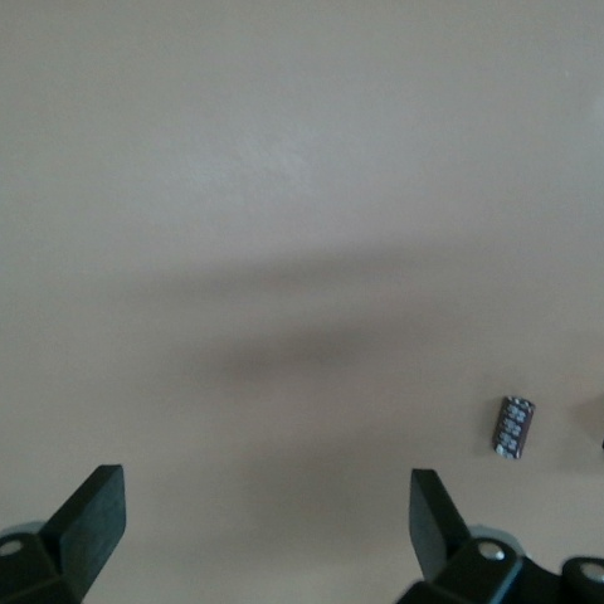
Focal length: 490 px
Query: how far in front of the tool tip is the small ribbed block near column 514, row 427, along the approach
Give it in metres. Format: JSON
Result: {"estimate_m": 0.346}
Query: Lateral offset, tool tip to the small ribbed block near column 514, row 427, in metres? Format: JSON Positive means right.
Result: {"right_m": 0.241}
